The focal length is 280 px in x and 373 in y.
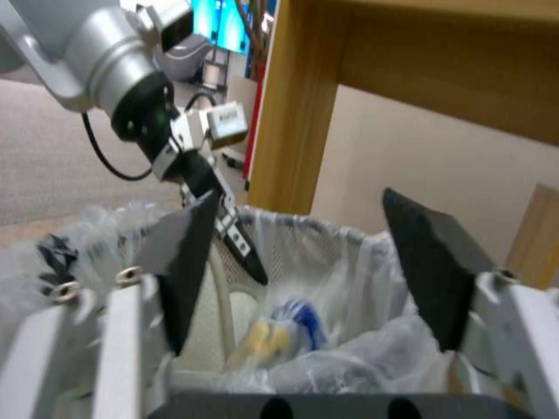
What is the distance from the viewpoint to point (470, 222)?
43.13 inches

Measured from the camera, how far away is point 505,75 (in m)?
0.745

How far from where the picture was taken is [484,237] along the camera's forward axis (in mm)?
1073

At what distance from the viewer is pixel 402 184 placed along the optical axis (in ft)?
4.018

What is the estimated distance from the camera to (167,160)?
315mm
